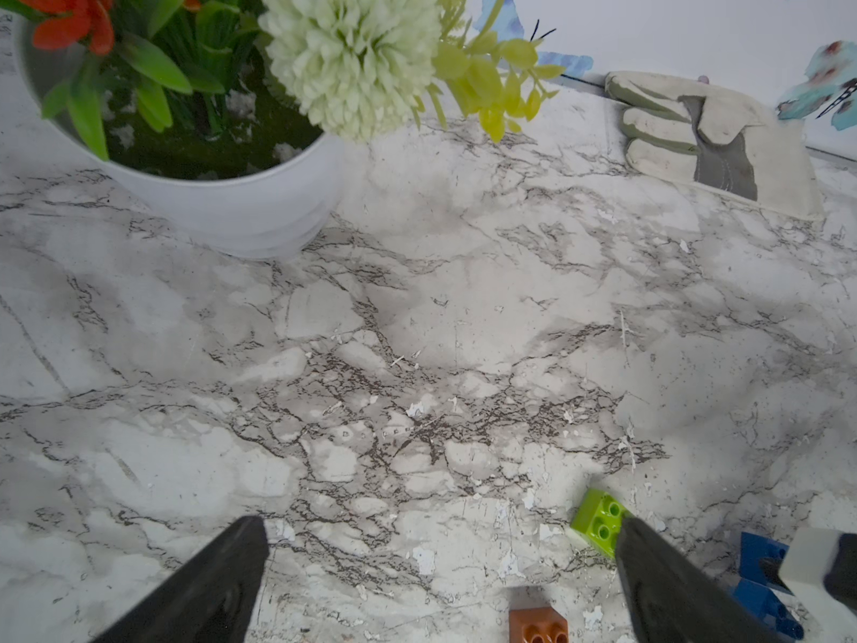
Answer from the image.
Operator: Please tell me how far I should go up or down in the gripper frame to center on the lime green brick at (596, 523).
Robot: 13.2 cm down
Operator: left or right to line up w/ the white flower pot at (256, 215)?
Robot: left
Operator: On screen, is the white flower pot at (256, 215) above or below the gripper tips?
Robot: above
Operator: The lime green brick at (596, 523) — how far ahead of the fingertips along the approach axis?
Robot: approx. 9.9 cm
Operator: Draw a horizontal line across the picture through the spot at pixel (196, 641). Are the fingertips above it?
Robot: yes
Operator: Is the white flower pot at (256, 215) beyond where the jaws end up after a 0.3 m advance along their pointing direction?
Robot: no
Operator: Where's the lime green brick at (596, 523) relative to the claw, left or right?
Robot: right
